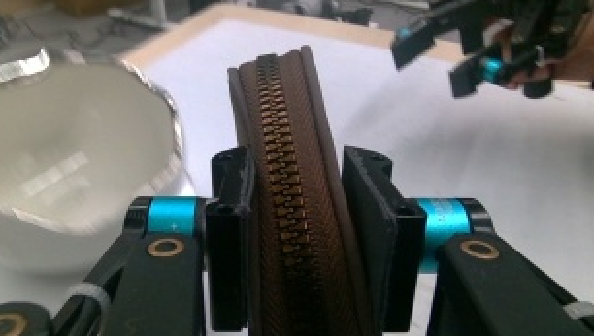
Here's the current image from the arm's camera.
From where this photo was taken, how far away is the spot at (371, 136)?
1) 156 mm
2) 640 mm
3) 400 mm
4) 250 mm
3
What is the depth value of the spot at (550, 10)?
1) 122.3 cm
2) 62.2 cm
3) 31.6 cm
3
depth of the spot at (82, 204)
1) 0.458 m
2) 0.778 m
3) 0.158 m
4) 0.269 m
4
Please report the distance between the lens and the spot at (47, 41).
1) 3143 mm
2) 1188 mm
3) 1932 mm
3
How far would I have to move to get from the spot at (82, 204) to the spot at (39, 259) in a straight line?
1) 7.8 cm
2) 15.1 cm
1
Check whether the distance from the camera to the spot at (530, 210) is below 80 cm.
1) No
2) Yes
2
